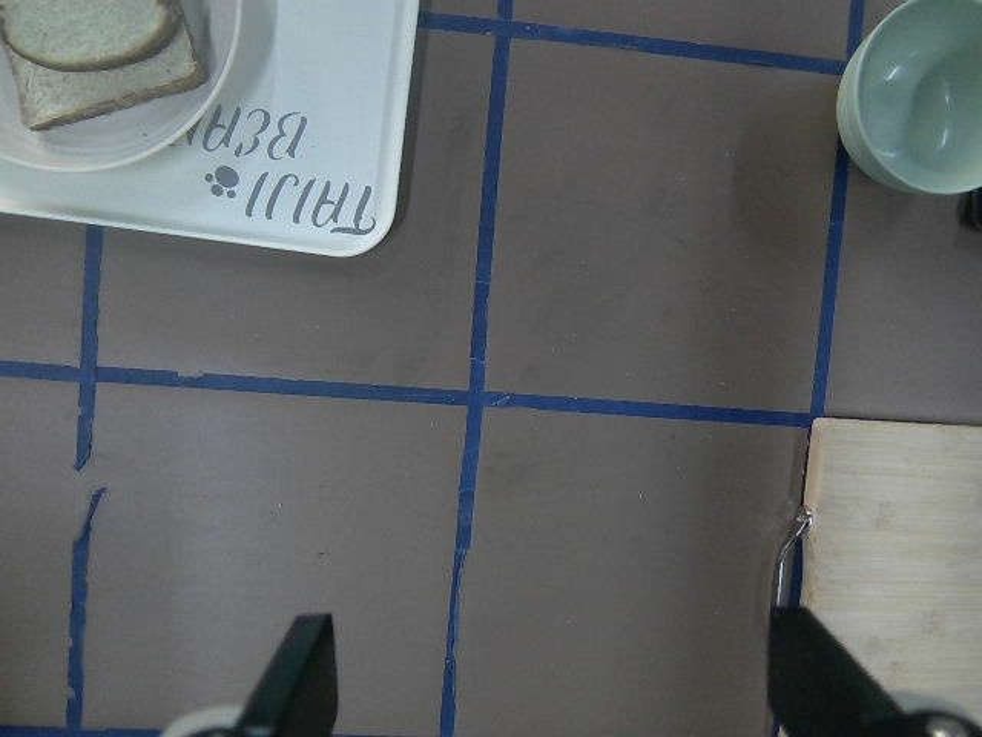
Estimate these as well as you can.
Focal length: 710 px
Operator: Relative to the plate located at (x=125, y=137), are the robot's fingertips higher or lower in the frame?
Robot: Lower
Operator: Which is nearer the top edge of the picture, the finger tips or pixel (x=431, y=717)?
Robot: The finger tips
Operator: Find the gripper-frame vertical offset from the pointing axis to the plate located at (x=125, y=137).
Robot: Up: 175 mm
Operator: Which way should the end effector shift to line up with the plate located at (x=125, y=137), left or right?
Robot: Left
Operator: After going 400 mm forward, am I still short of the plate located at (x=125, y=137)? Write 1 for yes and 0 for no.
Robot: 0
